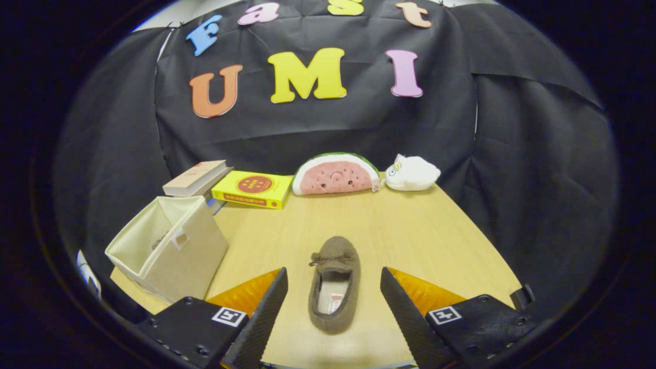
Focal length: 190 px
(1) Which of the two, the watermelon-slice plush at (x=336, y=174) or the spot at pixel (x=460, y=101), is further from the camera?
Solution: spot at pixel (x=460, y=101)
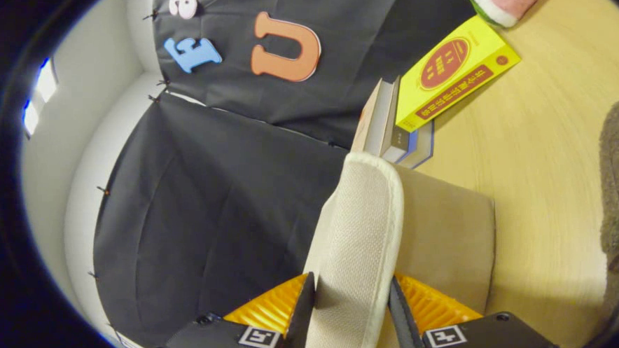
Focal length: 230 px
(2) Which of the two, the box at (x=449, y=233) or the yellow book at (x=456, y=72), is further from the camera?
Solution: yellow book
